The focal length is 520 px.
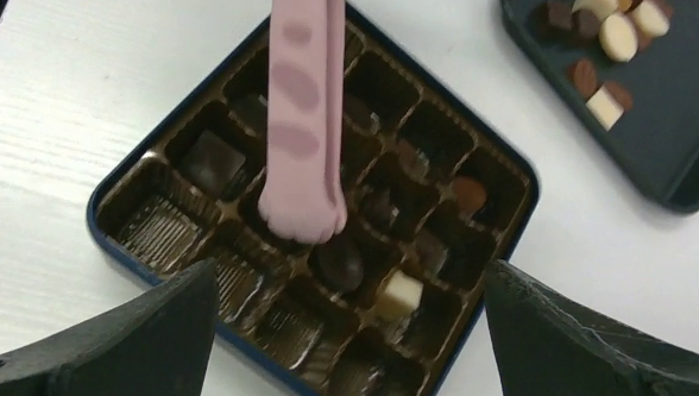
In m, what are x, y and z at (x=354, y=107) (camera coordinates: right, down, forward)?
(0.003, -0.056, 0.320)

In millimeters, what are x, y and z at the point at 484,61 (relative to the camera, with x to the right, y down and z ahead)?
(102, -103, 390)

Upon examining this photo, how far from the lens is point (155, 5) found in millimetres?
312

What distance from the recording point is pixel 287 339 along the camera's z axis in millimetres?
280

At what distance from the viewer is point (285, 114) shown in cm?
16.8

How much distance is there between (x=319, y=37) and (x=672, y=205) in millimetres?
355

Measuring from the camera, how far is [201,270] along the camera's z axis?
13.2cm

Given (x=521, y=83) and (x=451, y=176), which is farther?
(x=521, y=83)

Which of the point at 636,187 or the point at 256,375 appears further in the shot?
the point at 636,187

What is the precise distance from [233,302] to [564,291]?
231 millimetres

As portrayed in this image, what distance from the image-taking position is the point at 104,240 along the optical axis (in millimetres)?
216

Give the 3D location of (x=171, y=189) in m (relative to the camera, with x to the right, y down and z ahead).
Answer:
(-0.090, -0.004, 0.260)

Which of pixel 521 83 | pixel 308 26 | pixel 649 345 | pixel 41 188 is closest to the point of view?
pixel 649 345

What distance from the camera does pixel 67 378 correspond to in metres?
0.07

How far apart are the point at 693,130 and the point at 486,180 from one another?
0.26 metres

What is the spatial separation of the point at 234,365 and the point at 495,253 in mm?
155

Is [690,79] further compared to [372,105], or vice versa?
[690,79]

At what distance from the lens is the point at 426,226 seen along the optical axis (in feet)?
1.01

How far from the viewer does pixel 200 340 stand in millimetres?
127

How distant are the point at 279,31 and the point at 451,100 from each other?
166mm

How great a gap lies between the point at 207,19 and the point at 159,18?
0.03 meters

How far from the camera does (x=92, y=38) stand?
0.965ft

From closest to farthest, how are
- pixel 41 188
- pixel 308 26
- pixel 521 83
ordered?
pixel 308 26
pixel 41 188
pixel 521 83
